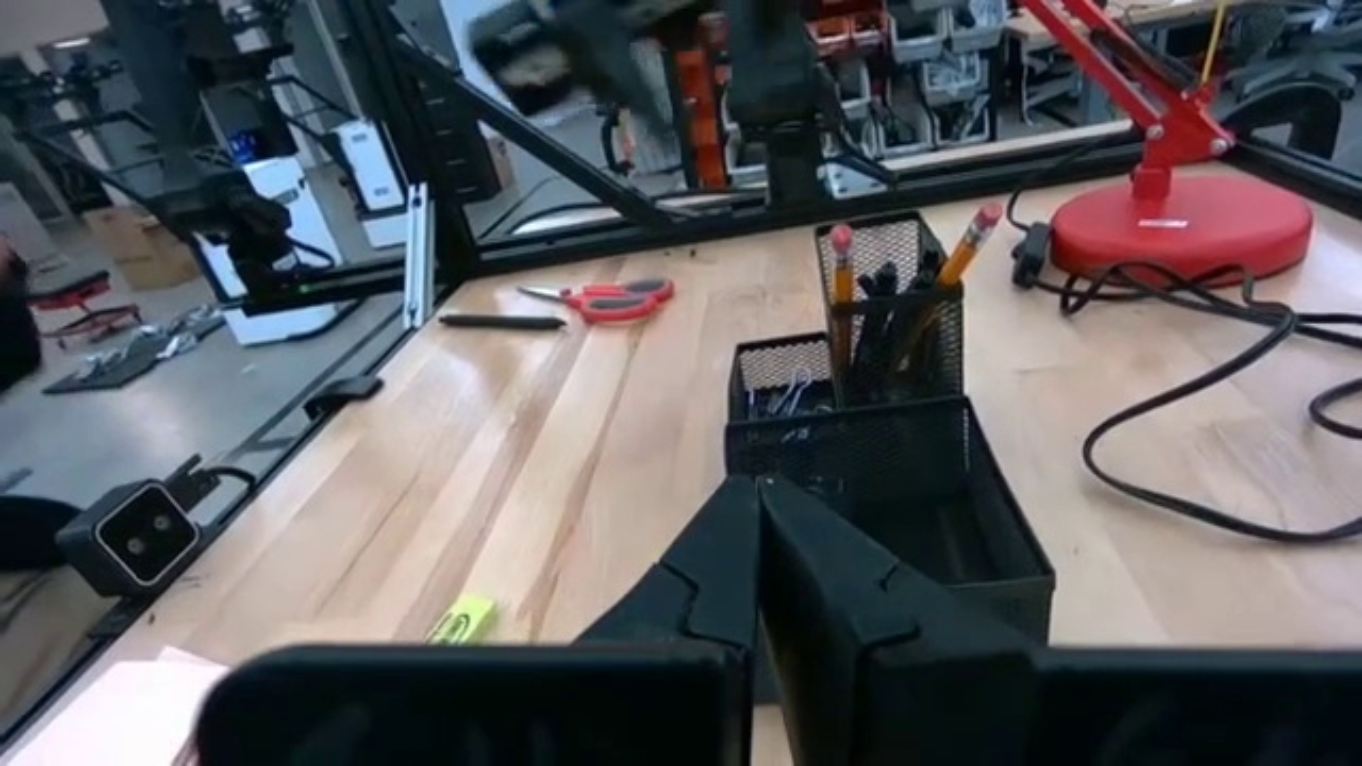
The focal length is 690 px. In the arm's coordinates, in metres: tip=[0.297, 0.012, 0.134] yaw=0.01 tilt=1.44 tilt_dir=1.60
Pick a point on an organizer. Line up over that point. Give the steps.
Organizer: pixel (884, 460)
Where the gripper would land: below the picture
Offset right in the picture: about 0.054 m
Offset up in the picture: about 0.160 m
Picture right, in the arm's axes = (cos(yaw), sin(yaw)) = (cos(0.01), sin(0.01)) = (1.000, 0.010)
Picture up, in the arm's axes = (-sin(yaw), cos(yaw)) = (-0.010, 1.000)
Move = offset right * picture right + offset up * picture up = 0.054 * (1.000, 0.010) + 0.160 * (-0.010, 1.000) = (0.052, 0.161) m
New position = tip + move = (0.297, 0.012) + (0.052, 0.161) = (0.349, 0.173) m
Length of the move = sqrt(0.052^2 + 0.161^2) = 0.169 m
Lined up already (within 0.02 m)? 0.169 >= 0.02, so no
